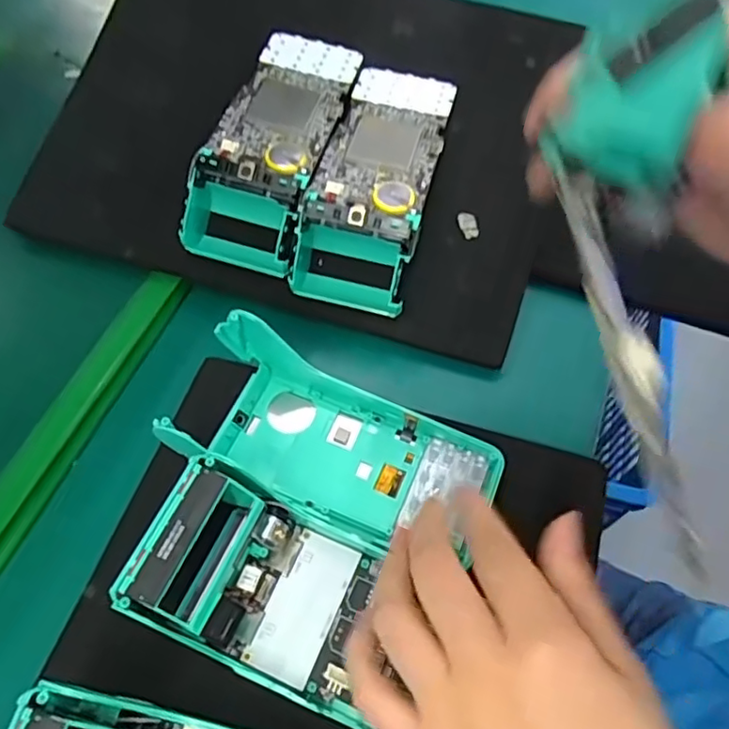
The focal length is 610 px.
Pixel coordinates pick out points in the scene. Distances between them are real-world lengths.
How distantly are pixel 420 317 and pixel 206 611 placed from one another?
0.672 ft

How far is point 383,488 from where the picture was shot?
1.082 feet

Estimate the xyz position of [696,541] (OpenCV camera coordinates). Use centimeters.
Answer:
(27.1, 14.4, 49.4)

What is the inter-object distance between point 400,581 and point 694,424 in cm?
35.9

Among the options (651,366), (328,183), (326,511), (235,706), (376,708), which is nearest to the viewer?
(651,366)

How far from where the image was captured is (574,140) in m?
0.178

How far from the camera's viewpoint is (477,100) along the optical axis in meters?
0.408

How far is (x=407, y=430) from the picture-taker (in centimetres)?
34.6

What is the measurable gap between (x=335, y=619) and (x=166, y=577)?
0.281ft

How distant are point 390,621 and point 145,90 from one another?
387mm

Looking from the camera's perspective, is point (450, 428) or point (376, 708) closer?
point (376, 708)

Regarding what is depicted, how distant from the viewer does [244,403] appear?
35.4 centimetres

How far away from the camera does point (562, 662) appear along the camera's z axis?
19.7 cm

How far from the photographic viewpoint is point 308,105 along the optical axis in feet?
1.298

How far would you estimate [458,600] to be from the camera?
8.94 inches

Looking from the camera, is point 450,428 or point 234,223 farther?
point 234,223

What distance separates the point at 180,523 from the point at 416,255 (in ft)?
0.687

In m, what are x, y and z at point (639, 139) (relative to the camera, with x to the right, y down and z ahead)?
(0.079, -0.064, 0.173)

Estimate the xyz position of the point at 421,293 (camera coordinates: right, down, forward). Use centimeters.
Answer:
(3.5, -4.3, 36.9)

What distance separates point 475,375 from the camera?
388 millimetres

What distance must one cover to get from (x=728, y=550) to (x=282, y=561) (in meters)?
0.382

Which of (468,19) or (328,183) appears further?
(468,19)

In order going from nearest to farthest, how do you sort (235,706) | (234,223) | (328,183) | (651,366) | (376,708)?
(651,366)
(376,708)
(235,706)
(328,183)
(234,223)
